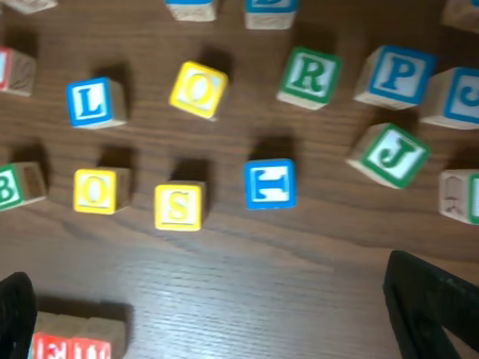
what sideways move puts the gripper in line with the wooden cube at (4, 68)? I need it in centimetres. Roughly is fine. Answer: 14 cm to the left.
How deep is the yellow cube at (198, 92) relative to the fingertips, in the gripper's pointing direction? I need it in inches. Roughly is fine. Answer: Estimated 6 in.
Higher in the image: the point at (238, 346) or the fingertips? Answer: In the image, the fingertips appear higher than the point at (238, 346).
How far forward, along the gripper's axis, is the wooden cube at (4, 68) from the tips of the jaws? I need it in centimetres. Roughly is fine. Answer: About 18 cm.
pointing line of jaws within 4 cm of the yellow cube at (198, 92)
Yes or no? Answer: Yes.
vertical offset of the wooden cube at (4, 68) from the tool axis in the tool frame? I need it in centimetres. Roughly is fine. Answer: Shift 3 cm up.
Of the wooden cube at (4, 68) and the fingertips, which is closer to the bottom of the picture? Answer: The fingertips are closer to the bottom edge than the wooden cube at (4, 68).
